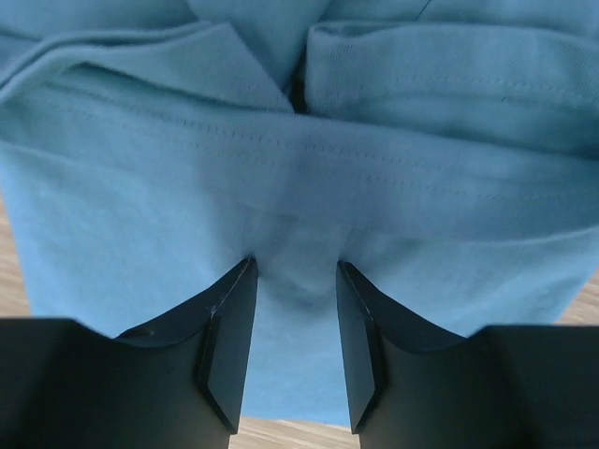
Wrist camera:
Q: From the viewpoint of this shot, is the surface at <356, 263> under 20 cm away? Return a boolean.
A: True
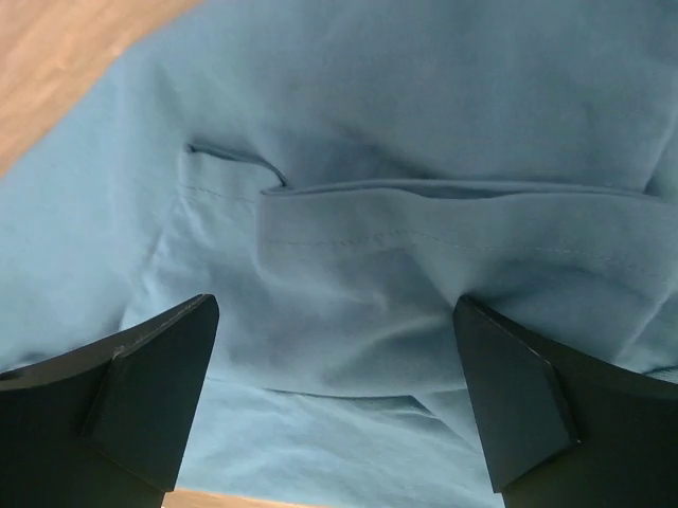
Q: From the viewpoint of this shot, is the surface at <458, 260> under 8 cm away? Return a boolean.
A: False
